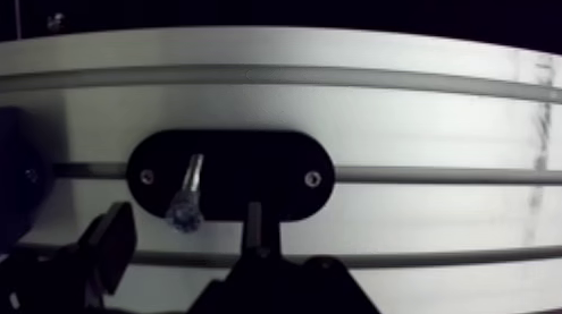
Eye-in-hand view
Tell me the distance from the viewpoint to point <189, 121>. Measure in millimeters.

217 millimetres

From where this photo was taken, how far away is point <83, 90>? Measure in millimeters.

212 millimetres

Work out which of point <3, 214> and point <434, 282> is closer to the camera.

point <3, 214>

What's the depth of point <323, 41> in this frame? Measure in millimeters.

211 millimetres

How far is it from point <3, 214> over to point <51, 95>? Measure in millimeters.

70 millimetres

For this image, determine the depth of point <51, 95>. Measure in millimeters.

212 millimetres

